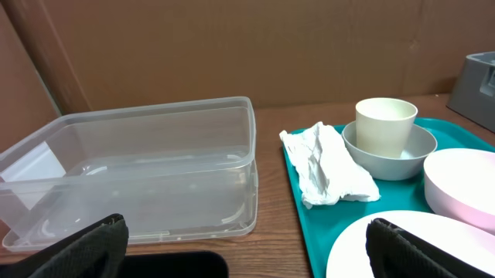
- Does reaching the white tissue located at (336, 180) mean moving the hand left or right?
[A] left
[B] right
- [B] right
- What is the depth gap between the gripper fingertips and the teal tray located at (326, 219), along the approach direction only?
[A] 28.5 cm
[B] 15.5 cm
- [B] 15.5 cm
- left shift needed to align gripper with the teal tray located at (326, 219)?
[A] Yes
[B] No
- [B] No
- Relative to the gripper, how far over to the left or right is the white bowl located at (459, 168)?
[A] right by 26.0 cm
[B] left by 26.0 cm
- [A] right by 26.0 cm
